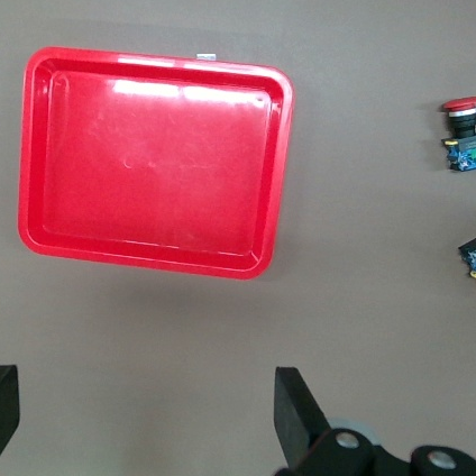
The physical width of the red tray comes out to 33.3 centimetres.
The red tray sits 57.0 centimetres from the camera.
